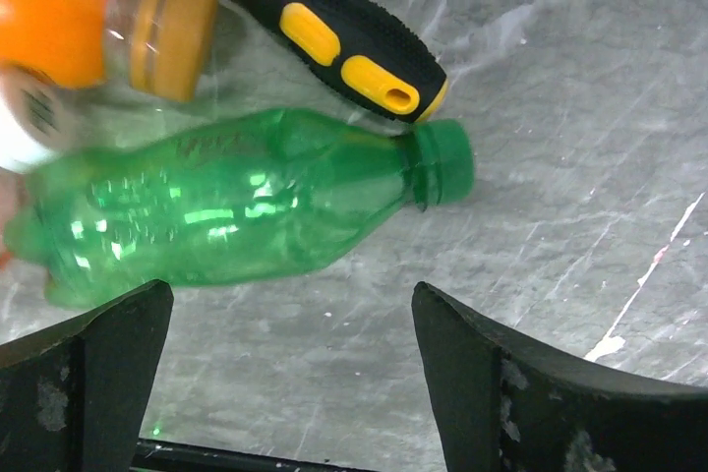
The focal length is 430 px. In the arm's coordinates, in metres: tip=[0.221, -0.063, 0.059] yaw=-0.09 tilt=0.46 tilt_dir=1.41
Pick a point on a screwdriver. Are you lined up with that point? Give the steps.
Screwdriver: at (365, 54)
Spot straight below the gripper: (290, 276)
Error right in the picture ≈ 0.024 m
Error up in the picture ≈ 0.075 m
Picture right, in the arm's axes = (cos(yaw), sin(yaw)) = (cos(-0.09), sin(-0.09)) = (0.996, -0.090)
Picture up, in the arm's axes = (-sin(yaw), cos(yaw)) = (0.090, 0.996)
Move = error right × picture right + error up × picture up = 0.024 × (0.996, -0.090) + 0.075 × (0.090, 0.996) = (0.031, 0.073) m
New position = tip + move = (0.221, -0.063) + (0.031, 0.073) = (0.252, 0.010) m
Distance to move = √(0.031² + 0.073²) = 0.079 m
Lined up (within 0.02 m)? 0.079 ≥ 0.02, so no
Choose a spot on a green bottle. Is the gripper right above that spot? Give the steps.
Green bottle: at (237, 204)
Spot straight below the gripper: (290, 276)
Error right in the picture ≈ -0.017 m
Error up in the picture ≈ 0.032 m
Picture right, in the arm's axes = (cos(yaw), sin(yaw)) = (cos(-0.09), sin(-0.09)) = (0.996, -0.090)
Picture up, in the arm's axes = (-sin(yaw), cos(yaw)) = (0.090, 0.996)
Move = error right × picture right + error up × picture up = -0.017 × (0.996, -0.090) + 0.032 × (0.090, 0.996) = (-0.014, 0.033) m
New position = tip + move = (0.221, -0.063) + (-0.014, 0.033) = (0.207, -0.030) m
Distance to move = √((-0.014)² + 0.033²) = 0.036 m
Lined up (within 0.02 m)? 0.036 ≥ 0.02, so no
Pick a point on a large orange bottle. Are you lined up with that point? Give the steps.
Large orange bottle: at (89, 41)
Spot straight below the gripper: (290, 276)
Error right in the picture ≈ -0.058 m
Error up in the picture ≈ 0.078 m
Picture right, in the arm's axes = (cos(yaw), sin(yaw)) = (cos(-0.09), sin(-0.09)) = (0.996, -0.090)
Picture up, in the arm's axes = (-sin(yaw), cos(yaw)) = (0.090, 0.996)
Move = error right × picture right + error up × picture up = -0.058 × (0.996, -0.090) + 0.078 × (0.090, 0.996) = (-0.051, 0.083) m
New position = tip + move = (0.221, -0.063) + (-0.051, 0.083) = (0.170, 0.020) m
Distance to move = √((-0.051)² + 0.083²) = 0.097 m
Lined up (within 0.02 m)? 0.097 ≥ 0.02, so no
